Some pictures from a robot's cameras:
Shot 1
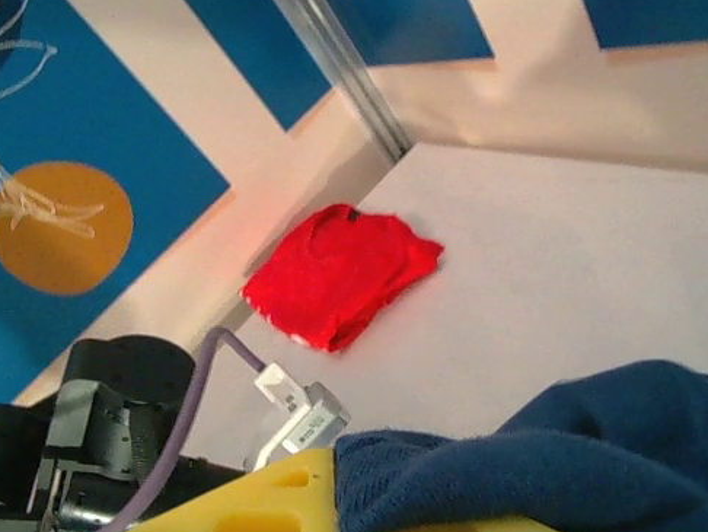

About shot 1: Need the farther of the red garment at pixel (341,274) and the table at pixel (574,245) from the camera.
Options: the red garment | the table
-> the red garment
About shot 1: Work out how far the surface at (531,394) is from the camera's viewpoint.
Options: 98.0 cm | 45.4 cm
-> 45.4 cm
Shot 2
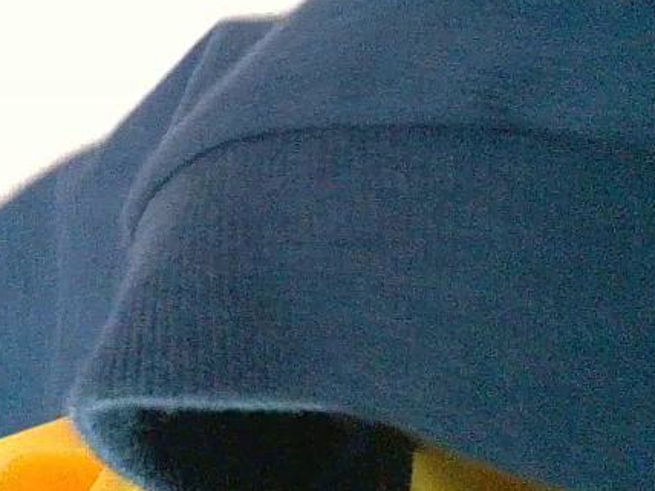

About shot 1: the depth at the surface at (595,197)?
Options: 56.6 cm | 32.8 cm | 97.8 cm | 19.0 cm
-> 56.6 cm
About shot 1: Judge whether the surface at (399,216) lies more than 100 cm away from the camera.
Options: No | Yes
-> No
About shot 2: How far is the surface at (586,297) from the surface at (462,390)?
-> 1.9 cm.
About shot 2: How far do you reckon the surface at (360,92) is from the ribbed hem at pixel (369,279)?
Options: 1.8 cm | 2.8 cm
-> 2.8 cm
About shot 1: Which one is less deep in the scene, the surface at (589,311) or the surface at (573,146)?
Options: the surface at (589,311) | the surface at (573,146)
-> the surface at (589,311)
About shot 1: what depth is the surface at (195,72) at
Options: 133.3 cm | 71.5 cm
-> 71.5 cm
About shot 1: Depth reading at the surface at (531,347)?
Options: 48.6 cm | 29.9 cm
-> 48.6 cm
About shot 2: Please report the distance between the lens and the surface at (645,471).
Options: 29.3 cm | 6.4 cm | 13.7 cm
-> 6.4 cm
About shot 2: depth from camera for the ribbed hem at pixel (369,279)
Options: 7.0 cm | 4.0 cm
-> 7.0 cm
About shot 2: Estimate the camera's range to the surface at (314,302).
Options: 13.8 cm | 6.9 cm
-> 6.9 cm
